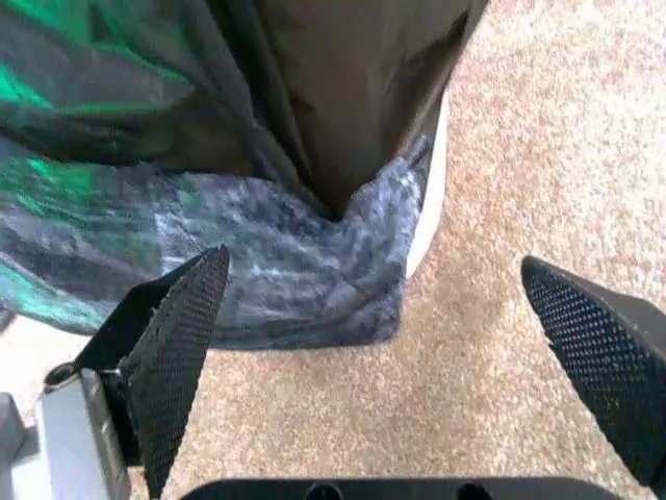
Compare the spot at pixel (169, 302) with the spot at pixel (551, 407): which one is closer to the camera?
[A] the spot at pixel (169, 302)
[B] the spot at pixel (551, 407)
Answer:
A
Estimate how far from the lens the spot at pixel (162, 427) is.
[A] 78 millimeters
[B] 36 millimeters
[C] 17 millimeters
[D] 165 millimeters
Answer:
A
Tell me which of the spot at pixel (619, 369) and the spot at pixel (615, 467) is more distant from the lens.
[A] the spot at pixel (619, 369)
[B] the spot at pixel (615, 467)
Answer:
B
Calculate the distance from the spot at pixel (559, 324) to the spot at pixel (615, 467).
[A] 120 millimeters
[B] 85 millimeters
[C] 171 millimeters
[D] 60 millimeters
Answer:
A
